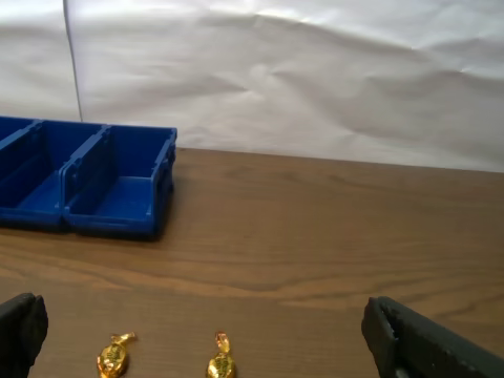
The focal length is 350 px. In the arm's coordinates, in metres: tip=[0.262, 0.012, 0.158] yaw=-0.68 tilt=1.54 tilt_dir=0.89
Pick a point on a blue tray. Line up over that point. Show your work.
Blue tray: pixel (1, 169)
Spot straight below the gripper: below the picture
Gap right in the picture ≈ -0.242 m
Gap up in the picture ≈ 0.279 m
Picture right, in the arm's axes = (cos(yaw), sin(yaw)) = (cos(-0.68), sin(-0.68)) = (0.778, -0.629)
Picture up, in the arm's axes = (-sin(yaw), cos(yaw)) = (0.629, 0.778)
Move = gap right × picture right + gap up × picture up = -0.242 × (0.778, -0.629) + 0.279 × (0.629, 0.778) = (-0.013, 0.369) m
Goal = tip + move = (0.262, 0.012) + (-0.013, 0.369) = (0.249, 0.381) m
Length of the move = √((-0.013)² + 0.369²) = 0.369 m
Lined up before moving (within 0.02 m)? 0.369 ≥ 0.02, so no
